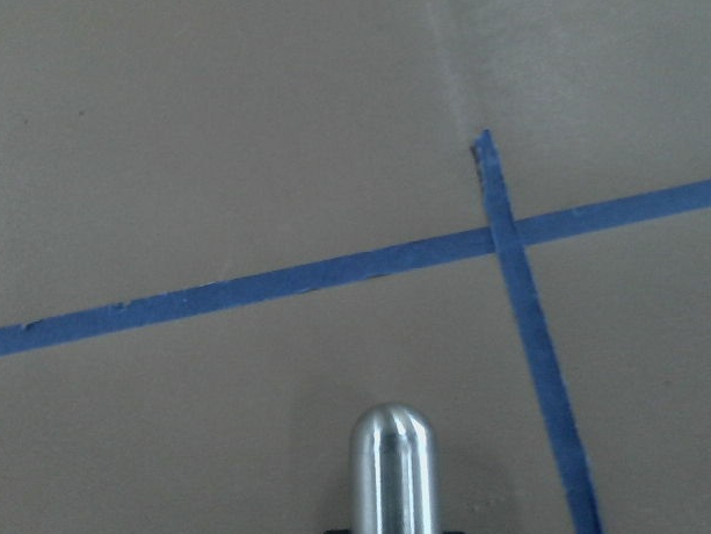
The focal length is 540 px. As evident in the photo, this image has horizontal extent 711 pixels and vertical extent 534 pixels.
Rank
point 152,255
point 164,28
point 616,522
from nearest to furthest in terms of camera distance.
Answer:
1. point 616,522
2. point 152,255
3. point 164,28

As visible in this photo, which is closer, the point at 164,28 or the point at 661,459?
the point at 661,459

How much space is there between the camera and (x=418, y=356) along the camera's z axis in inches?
7.07

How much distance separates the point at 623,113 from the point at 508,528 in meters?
0.153

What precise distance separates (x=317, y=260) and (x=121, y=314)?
7.0 centimetres

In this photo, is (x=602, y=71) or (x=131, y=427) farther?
(x=602, y=71)

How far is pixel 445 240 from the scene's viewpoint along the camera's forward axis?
0.625 feet

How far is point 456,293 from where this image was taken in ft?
0.608

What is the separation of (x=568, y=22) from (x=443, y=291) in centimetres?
12.2

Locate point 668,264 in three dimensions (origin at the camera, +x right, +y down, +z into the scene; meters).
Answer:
(0.109, -0.001, 0.187)

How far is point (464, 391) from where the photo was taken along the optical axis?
176 mm

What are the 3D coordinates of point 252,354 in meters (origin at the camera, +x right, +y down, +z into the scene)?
(-0.035, 0.029, 0.181)

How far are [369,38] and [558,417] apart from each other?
156 millimetres

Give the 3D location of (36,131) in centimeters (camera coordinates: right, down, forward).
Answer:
(-12.1, -5.1, 20.6)

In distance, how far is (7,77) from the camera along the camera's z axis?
213 mm

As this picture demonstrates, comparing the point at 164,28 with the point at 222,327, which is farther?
the point at 164,28

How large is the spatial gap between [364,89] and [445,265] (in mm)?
75

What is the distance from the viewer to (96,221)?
0.641 ft

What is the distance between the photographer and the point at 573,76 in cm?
20.8

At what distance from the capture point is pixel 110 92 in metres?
0.210

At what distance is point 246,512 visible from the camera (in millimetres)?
167

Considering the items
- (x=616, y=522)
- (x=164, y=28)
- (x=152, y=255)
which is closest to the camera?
(x=616, y=522)

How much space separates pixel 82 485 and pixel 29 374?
0.137 ft
